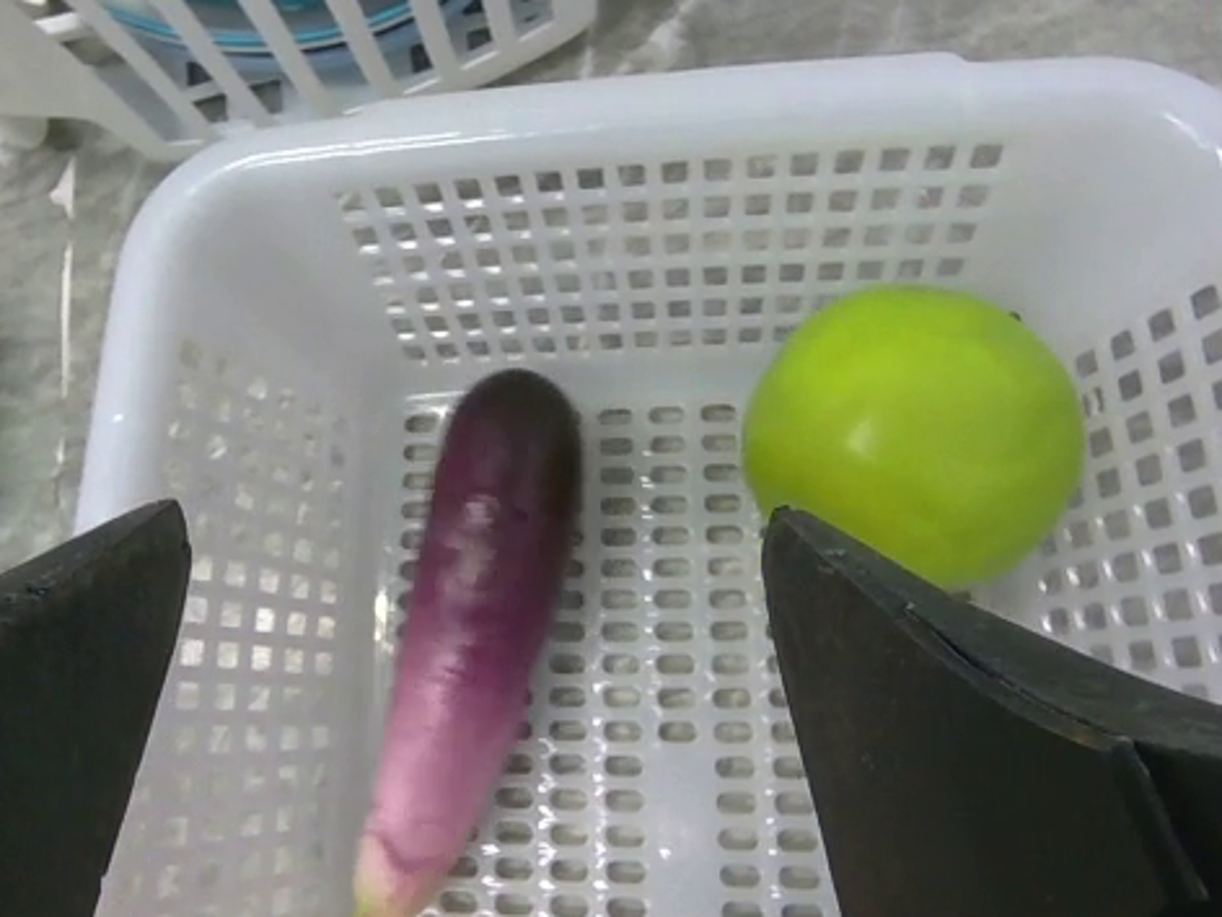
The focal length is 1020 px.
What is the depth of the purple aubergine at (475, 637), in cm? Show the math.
Real size ≈ 15.3 cm
Edges: (418, 910), (532, 373)
Size in the image = sqrt((532 - 418)^2 + (910 - 373)^2) = 549 px
Depth = focal length * real size / size in the image = 1020 * 15.3 / 549 = 28.4 cm
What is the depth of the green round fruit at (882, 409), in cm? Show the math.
Real size ≈ 7.6 cm
Edges: (772, 363), (1073, 489)
Size in the image = sqrt((1073 - 772)^2 + (489 - 363)^2) = 326 px
Depth = focal length * real size / size in the image = 1020 * 7.6 / 326 = 23.8 cm
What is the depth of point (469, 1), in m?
0.316
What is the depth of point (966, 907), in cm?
8.5
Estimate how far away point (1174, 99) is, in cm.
21.0
